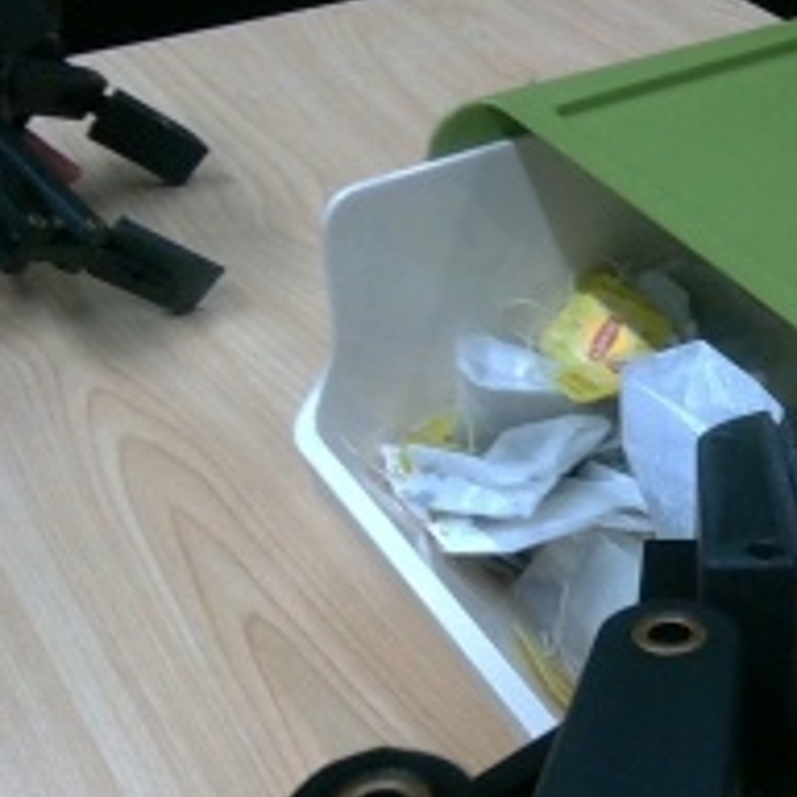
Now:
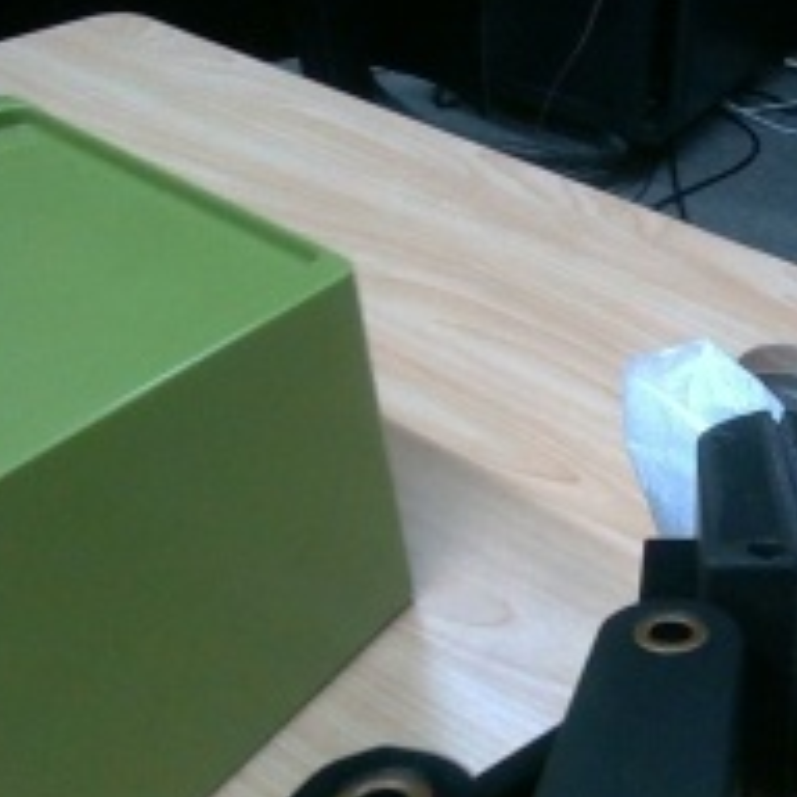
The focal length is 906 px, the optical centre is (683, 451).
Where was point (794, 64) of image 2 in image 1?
out of view
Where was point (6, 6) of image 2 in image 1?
out of view
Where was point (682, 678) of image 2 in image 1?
on the gripper
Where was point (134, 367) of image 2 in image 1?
out of view
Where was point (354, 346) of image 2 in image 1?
out of view
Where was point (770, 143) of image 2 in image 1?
out of view
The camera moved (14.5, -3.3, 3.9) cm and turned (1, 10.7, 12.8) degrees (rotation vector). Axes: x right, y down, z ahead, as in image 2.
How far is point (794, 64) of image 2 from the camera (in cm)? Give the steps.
In image 1: out of view, so can't triangulate
Estimated depth ≈ 220.5 cm
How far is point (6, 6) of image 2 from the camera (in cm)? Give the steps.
In image 1: out of view, so can't triangulate
Estimated depth ≈ 108.9 cm
